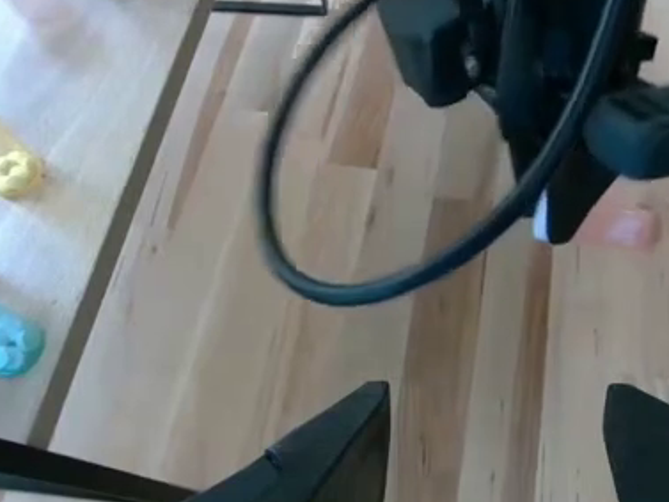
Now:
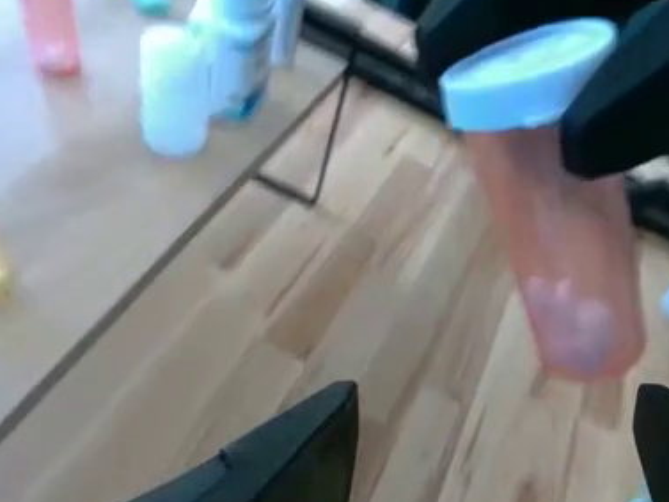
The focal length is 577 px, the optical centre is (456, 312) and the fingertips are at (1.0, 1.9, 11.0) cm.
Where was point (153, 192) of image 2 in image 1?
[129, 31]
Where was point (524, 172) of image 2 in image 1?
out of view
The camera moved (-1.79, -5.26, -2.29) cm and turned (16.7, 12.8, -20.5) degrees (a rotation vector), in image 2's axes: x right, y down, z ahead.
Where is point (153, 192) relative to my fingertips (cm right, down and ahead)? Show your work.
In image 1: (129, 31)
Lens distortion: small
Without the rotation = (129, 31) rotated by (-16.7, -12.8, 20.5) degrees = (91, 75)
Parallax in y = 75 − 192 = -117 px
Pixels from centre = 75 − 312 = -237 px
Depth = (focal length × move down − pixels from centre × move ahead) / parallax = (577 × (-5.26) − (-237) × (-2.29)) / (-117) = (-3035.02 − 542.73) / (-117) = -3577.75 / (-117) = 30.6 cm
Right of the camera = (x − centre x) × depth / focal length = (153 − 456) × 30.6 / 577 = -16.1 cm
Down from the camera = (y − centre y) × depth / focal length = (192 − 312) × 30.6 / 577 = -6.4 cm
From the fingertips = (right, down, depth) − fingertips = (-16.1, -6.4, 30.6) − (1.0, 1.9, 11.0) = (-17.1, -8.3, 19.6) cm
Between the fingers? no
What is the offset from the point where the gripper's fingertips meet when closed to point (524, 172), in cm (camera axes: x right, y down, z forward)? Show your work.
In image 1: out of view, so can't triangulate
Depth by eye ≈ 9.7 cm
Right of the camera = (x − centre x) × depth / focal length = (524 − 456) × 9.7 / 577 = 1.1 cm
Down from the camera = (y − centre y) × depth / focal length = (172 − 312) × 9.7 / 577 = -2.4 cm
From the fingertips = (right, down, depth) − fingertips = (1.1, -2.4, 9.7) − (1.0, 1.9, 11.0) = (0.1, -4.3, -1.3) cm
Between the fingers? no
